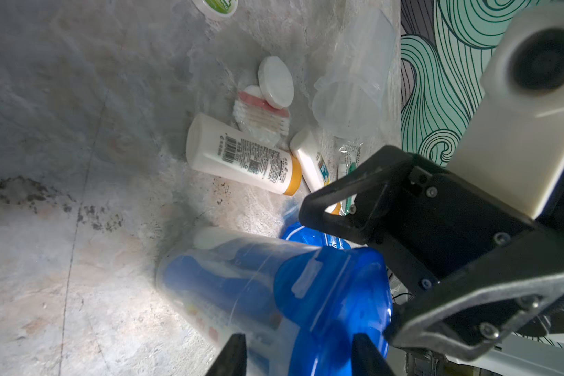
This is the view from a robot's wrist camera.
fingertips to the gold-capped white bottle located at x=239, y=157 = 0.140 meters
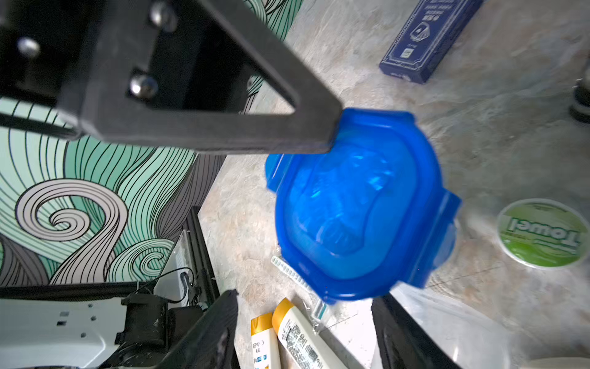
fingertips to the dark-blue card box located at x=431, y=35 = 0.281 meters
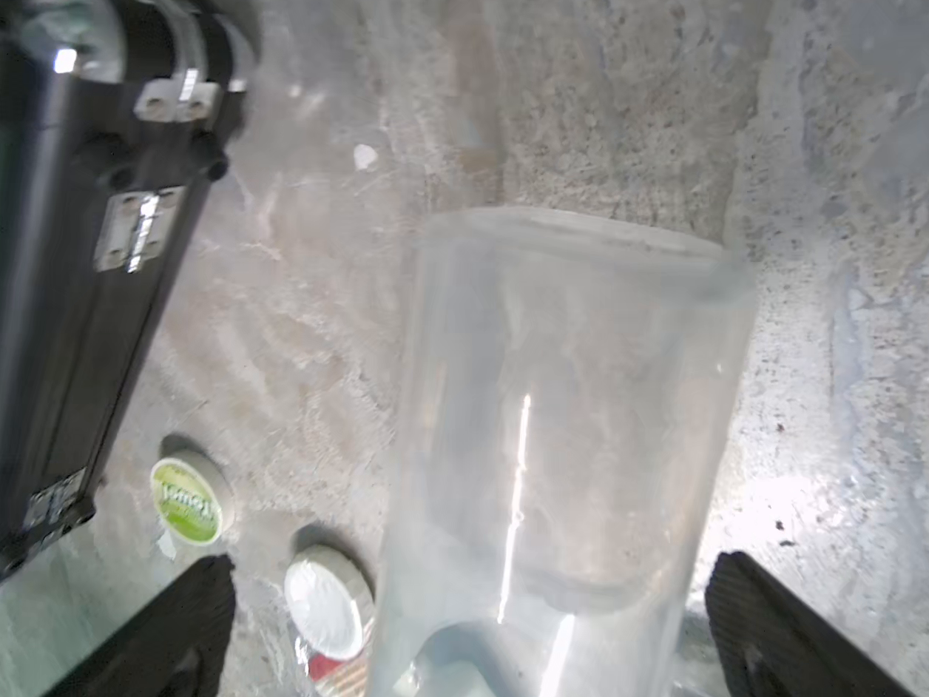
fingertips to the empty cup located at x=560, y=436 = 0.069 meters
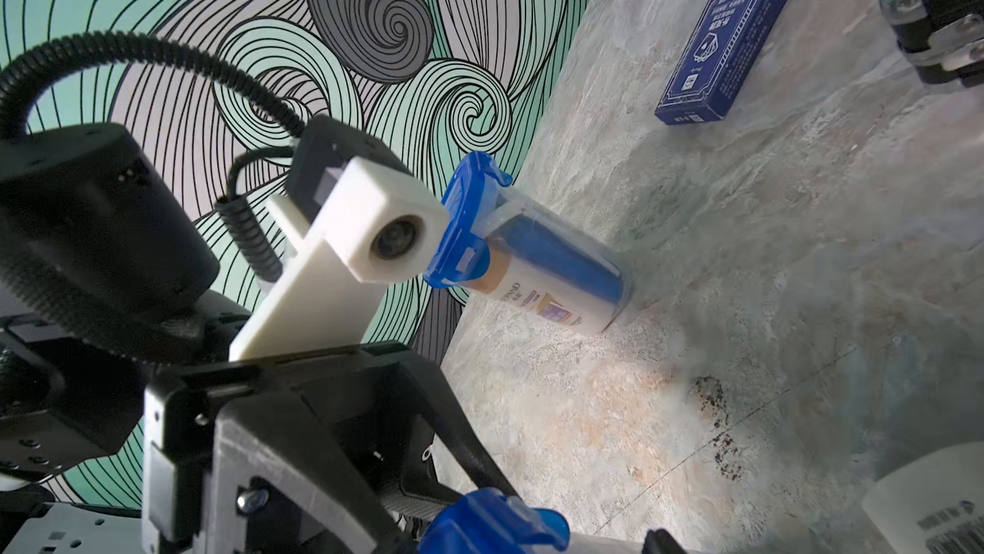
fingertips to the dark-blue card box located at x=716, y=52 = 0.324 meters
